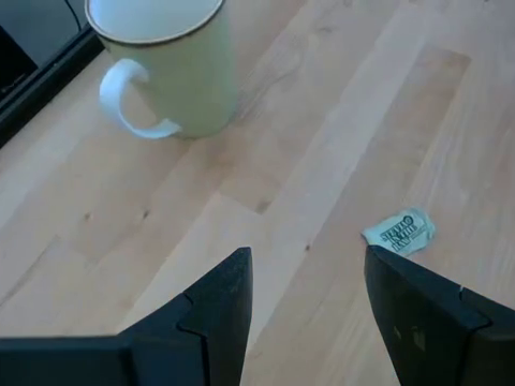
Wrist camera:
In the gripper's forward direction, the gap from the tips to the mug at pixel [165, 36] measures 5.9 in.
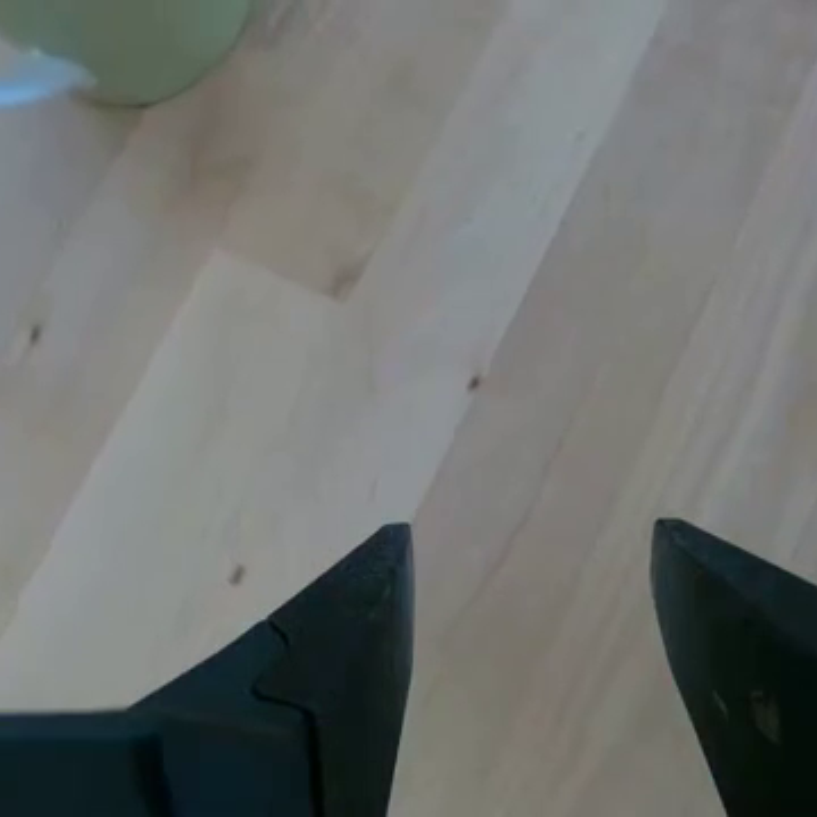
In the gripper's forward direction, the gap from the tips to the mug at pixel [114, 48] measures 5.7 in.
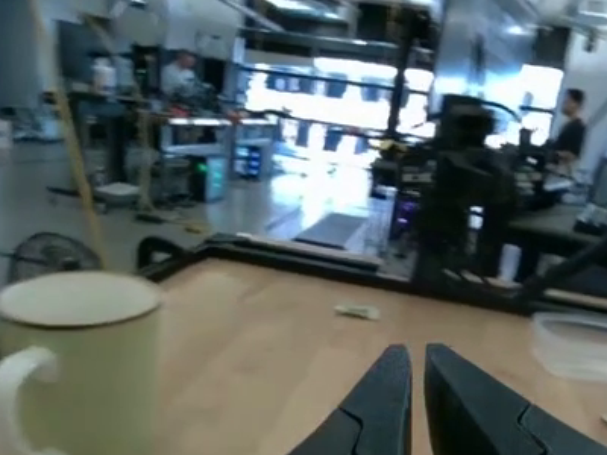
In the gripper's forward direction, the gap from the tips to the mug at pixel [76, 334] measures 6.3 in.
